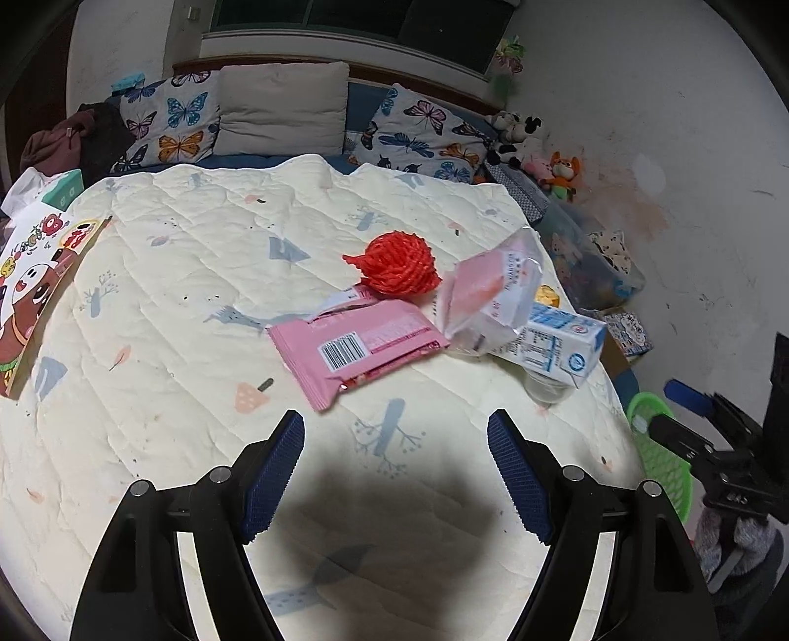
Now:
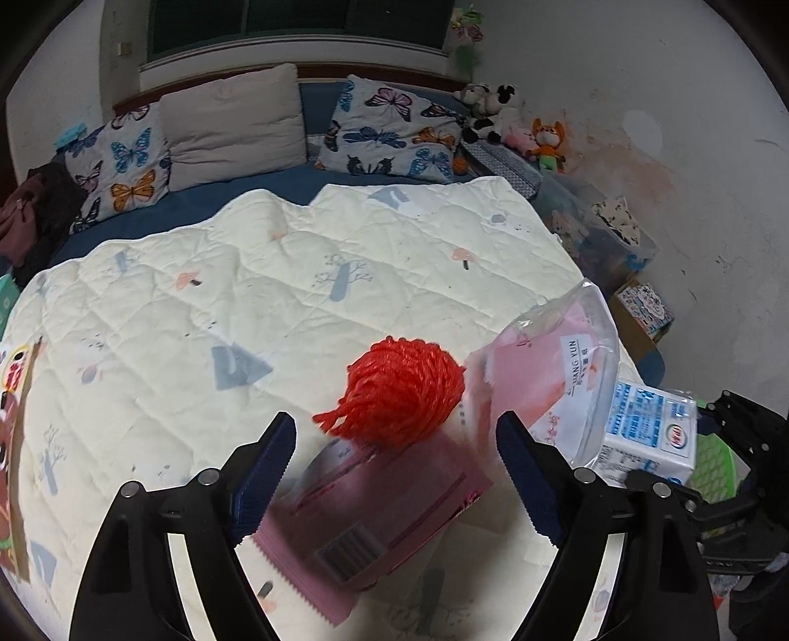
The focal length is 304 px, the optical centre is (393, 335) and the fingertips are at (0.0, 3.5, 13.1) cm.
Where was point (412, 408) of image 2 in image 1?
[400, 261]
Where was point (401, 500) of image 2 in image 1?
[384, 328]
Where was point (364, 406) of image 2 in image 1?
[369, 256]
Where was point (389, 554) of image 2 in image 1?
[370, 358]
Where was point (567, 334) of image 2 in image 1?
[508, 251]
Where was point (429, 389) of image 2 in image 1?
[413, 252]
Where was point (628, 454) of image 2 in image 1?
[540, 334]
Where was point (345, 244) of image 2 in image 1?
[372, 202]
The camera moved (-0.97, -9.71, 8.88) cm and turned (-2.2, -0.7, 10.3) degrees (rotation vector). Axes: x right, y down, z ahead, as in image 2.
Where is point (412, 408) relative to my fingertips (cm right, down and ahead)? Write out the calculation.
Same point in image 1: (400, 261)
Lens distortion: small
Without the rotation = (400, 261) rotated by (2.2, 0.7, -10.3) degrees = (389, 248)
Shift in y = 248 - 408 = -160 px
Pixels from centre = 248 - 335 = -87 px
Depth = (focal length * move down - pixels from centre * move ahead) / shift = (304 * (-9.71) - (-87) * 8.88) / (-160) = (-2951.84 - (-772.56)) / (-160) = -2179.28 / (-160) = 13.6 cm
Right of the camera = (x - centre x) * depth / focal length = (412 - 393) * 13.6 / 304 = 0.8 cm
Down from the camera = (y - centre y) * depth / focal length = (408 - 335) * 13.6 / 304 = 3.3 cm
From the fingertips = (right, down, depth) - fingertips = (0.8, 3.3, 13.6) - (0.0, 3.5, 13.1) = (0.8, -0.2, 0.5) cm
If I closed now, would that point be between the fingertips? maybe
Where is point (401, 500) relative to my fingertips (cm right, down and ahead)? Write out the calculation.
Same point in image 1: (384, 328)
Lens distortion: too large to triangulate
Estimated depth: about 13.8 cm
Right of the camera: about 0.4 cm
Down from the camera: about 8.4 cm
From the fingertips = (right, down, depth) - fingertips = (0.4, 8.4, 13.8) - (0.0, 3.5, 13.1) = (0.4, 4.9, 0.7) cm
If I closed now, would that point be between the fingertips? no
